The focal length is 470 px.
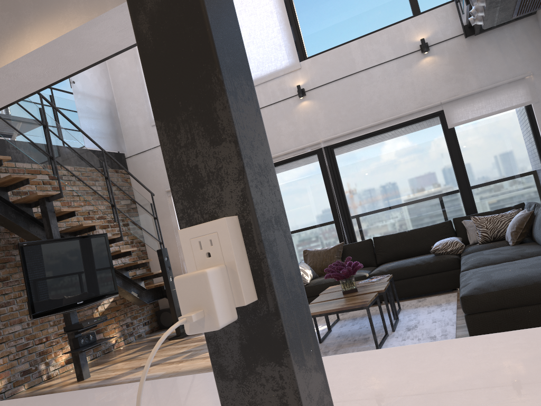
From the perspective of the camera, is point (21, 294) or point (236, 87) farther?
point (21, 294)

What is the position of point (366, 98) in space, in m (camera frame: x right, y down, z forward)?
(1.29, -1.50, 6.28)

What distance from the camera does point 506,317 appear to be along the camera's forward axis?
2834 millimetres

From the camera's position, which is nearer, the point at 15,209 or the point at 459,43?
the point at 15,209

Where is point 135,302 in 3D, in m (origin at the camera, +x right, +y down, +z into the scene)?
(-1.89, 1.29, 6.56)

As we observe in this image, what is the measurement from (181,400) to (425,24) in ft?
20.2

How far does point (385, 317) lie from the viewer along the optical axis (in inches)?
173

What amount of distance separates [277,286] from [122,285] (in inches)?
245

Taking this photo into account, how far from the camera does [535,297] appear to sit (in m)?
2.77

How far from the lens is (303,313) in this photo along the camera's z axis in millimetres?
573

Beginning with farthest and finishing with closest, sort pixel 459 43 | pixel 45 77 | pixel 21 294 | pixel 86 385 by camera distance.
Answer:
pixel 459 43, pixel 21 294, pixel 86 385, pixel 45 77

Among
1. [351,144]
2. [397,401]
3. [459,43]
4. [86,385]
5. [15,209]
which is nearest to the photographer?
[397,401]

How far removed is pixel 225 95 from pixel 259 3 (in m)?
6.91

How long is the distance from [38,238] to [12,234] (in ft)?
1.82

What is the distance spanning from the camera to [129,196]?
20.0 ft

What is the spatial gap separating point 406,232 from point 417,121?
1.51 metres

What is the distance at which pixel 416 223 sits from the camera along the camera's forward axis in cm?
618

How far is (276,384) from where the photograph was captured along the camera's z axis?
51 centimetres

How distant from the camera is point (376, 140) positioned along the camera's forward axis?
6.33m

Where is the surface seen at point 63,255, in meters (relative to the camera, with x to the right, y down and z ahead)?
(-2.18, 0.48, 4.93)

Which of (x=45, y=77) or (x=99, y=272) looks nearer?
(x=45, y=77)

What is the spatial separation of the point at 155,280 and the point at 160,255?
1544mm

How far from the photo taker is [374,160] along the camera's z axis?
6352 mm
